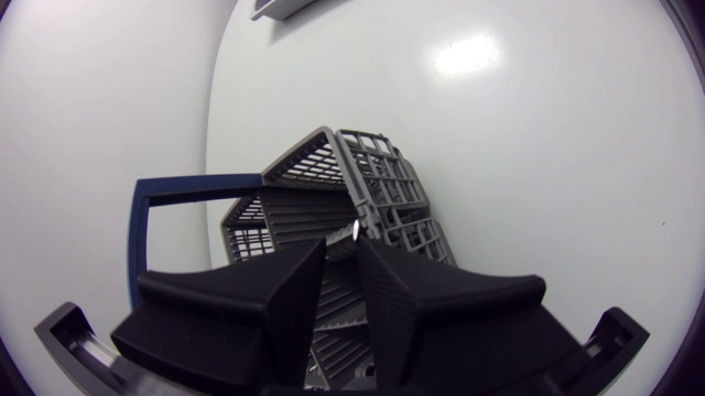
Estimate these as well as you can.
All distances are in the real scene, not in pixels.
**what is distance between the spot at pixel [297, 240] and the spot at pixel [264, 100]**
Looks like 28.4 cm.

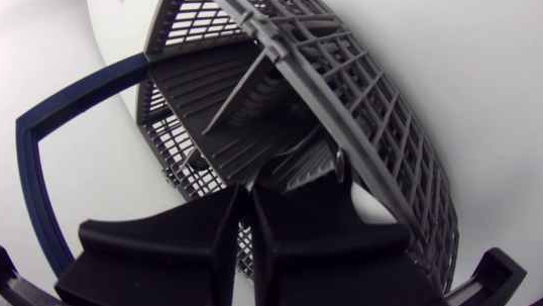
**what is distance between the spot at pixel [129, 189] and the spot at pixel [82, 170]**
Looks like 13.0 cm.

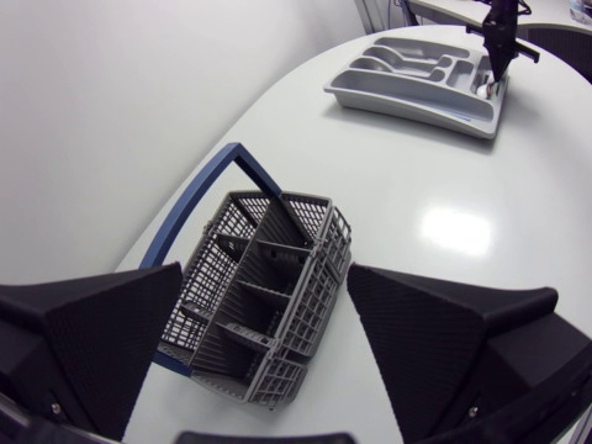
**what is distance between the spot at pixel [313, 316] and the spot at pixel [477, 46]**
Looks like 78.3 cm.

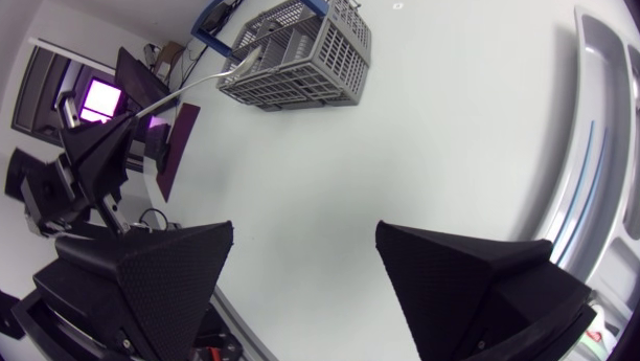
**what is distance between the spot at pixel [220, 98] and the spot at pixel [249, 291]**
Looks like 50.6 cm.

